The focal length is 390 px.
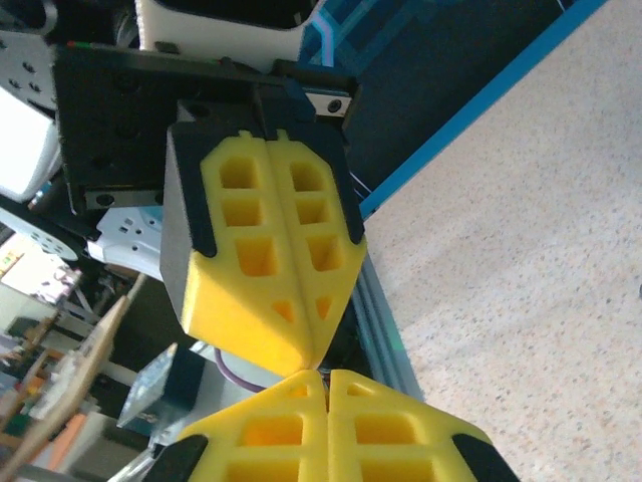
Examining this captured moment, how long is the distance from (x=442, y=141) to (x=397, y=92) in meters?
0.114

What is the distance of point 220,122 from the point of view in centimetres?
10.9

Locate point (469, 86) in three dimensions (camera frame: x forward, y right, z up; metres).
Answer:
(0.684, 0.259, 0.277)

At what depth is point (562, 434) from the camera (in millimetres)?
299

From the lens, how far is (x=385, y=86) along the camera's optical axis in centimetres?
66.8

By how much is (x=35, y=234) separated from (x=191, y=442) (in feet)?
1.322

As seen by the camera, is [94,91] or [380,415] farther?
[94,91]

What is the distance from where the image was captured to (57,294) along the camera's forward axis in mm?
3090

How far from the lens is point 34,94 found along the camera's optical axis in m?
0.204

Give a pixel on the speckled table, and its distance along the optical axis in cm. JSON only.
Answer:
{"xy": [522, 252], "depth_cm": 42.1}

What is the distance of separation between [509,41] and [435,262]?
424 mm

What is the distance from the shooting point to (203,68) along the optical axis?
11.4cm

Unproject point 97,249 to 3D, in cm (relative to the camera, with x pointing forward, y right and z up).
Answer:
(39.5, -22.8, -0.5)

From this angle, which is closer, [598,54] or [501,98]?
[598,54]

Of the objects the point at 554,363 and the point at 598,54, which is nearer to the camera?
the point at 554,363

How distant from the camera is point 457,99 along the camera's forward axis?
0.694m

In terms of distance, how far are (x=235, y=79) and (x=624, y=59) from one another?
553 mm

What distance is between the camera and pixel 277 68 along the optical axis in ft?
0.450
